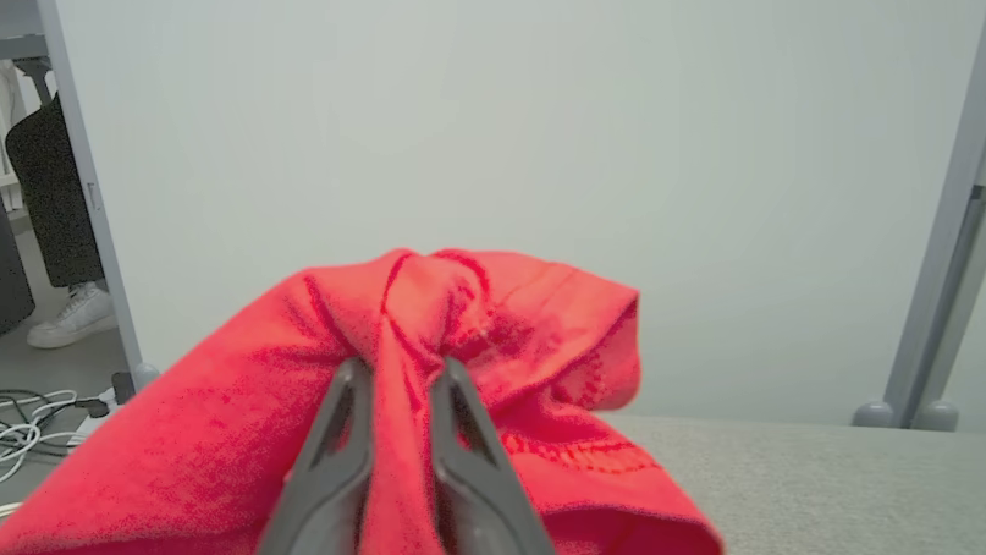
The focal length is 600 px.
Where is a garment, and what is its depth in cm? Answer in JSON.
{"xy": [40, 154], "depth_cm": 152.0}
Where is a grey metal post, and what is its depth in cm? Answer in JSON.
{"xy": [958, 224], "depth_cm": 60.0}
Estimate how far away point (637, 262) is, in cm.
68.3
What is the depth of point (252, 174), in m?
0.735
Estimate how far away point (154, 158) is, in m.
0.749
